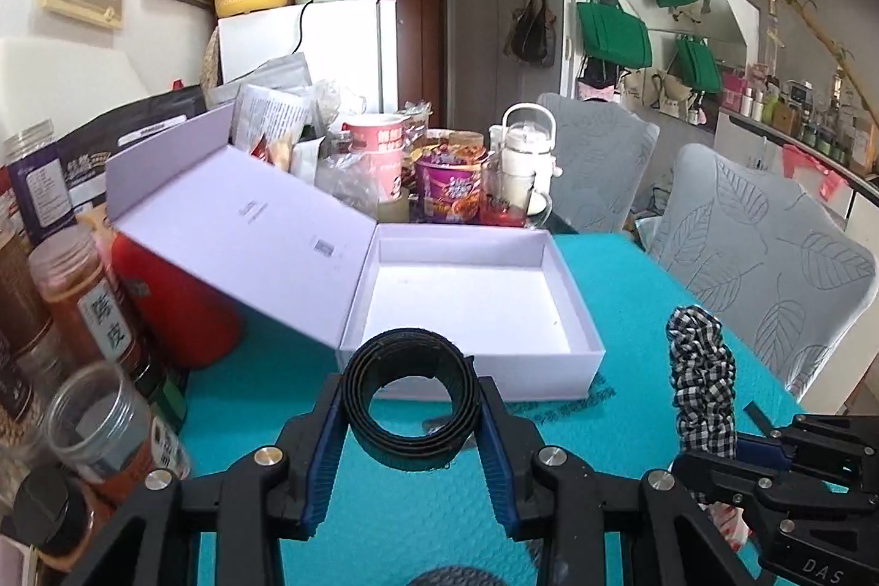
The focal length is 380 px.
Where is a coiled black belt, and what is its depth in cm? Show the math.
Pixel: (395, 354)
Edges: (366, 451), (454, 345)
Size in the image = √((454 - 366)² + (451 - 345)²) = 138 px
Real size ≈ 4.1 cm
Depth = focal length · real size / size in the image = 380 · 4.1 / 138 = 11.3 cm
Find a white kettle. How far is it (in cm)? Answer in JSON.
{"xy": [525, 144], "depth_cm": 57.7}
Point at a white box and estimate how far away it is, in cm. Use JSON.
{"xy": [266, 238], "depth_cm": 33.2}
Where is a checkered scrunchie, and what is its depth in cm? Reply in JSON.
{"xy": [702, 363], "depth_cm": 12.5}
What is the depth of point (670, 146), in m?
1.74
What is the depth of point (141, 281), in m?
0.28
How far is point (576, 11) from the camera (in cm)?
143.4
